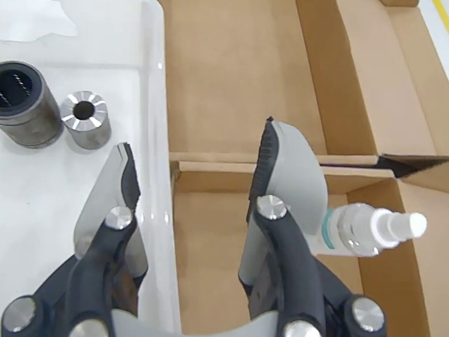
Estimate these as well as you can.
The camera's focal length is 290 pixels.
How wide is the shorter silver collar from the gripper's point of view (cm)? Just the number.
3.7
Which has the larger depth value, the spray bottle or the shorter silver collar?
shorter silver collar
